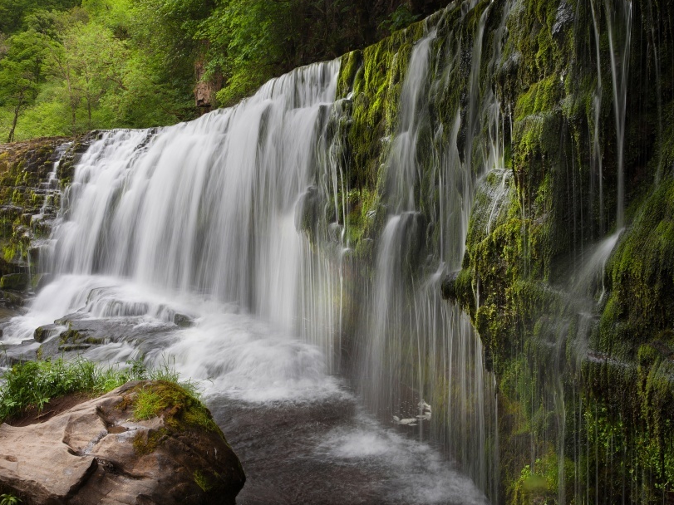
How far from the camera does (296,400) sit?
719cm

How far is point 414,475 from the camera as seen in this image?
5455 mm

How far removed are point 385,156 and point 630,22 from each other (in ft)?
12.9

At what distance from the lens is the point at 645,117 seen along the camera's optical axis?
374 cm

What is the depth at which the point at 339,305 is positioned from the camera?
8.44 meters

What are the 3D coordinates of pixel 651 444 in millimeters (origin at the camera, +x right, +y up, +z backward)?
(1891, -1161, -3129)

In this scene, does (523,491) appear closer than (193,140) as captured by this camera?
Yes

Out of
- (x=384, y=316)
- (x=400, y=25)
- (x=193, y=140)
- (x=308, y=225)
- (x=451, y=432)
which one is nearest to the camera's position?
(x=451, y=432)

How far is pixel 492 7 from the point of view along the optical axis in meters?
5.74

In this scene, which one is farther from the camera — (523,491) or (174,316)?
(174,316)

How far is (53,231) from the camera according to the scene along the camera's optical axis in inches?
574

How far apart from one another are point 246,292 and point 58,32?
24654mm

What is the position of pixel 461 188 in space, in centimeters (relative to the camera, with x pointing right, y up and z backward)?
(147, 76, -609)

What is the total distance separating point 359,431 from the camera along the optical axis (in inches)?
254

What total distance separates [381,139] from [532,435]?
15.5 feet

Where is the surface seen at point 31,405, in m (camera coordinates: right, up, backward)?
(-2.91, -1.46, -4.74)

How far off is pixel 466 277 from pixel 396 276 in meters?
1.88

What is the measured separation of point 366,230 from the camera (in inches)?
296

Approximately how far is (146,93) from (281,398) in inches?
677

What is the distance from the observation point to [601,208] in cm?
391

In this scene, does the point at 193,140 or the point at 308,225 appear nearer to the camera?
the point at 308,225

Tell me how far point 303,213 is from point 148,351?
352cm

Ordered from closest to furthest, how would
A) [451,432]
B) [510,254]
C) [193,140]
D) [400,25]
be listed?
[510,254] → [451,432] → [400,25] → [193,140]
